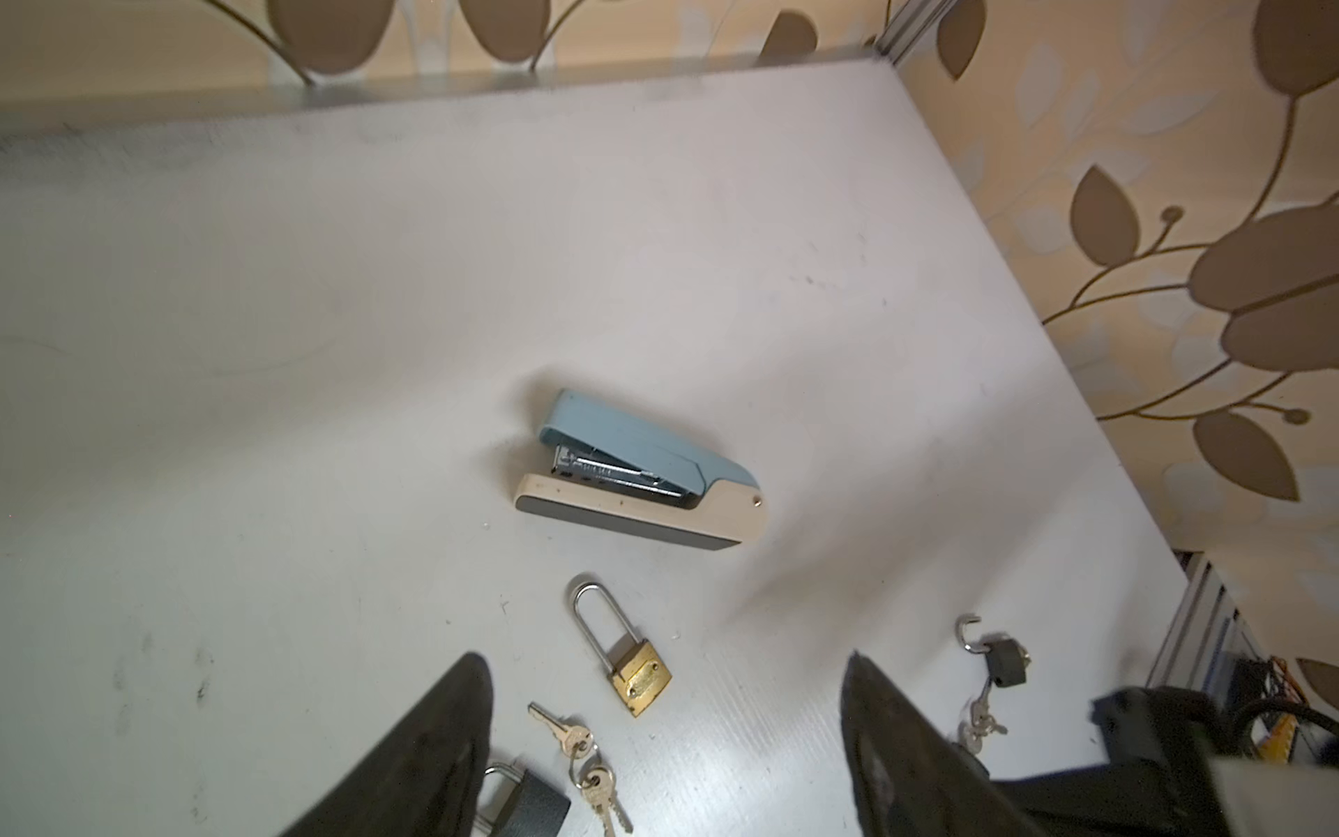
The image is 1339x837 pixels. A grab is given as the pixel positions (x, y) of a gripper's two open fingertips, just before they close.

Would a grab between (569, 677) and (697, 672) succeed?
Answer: Yes

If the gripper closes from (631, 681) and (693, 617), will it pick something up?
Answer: No

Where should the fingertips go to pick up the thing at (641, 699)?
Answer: [[604, 714], [668, 642]]

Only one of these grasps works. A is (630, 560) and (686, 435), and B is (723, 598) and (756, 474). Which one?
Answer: A

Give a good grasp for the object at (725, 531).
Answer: [[676, 430], [695, 571]]

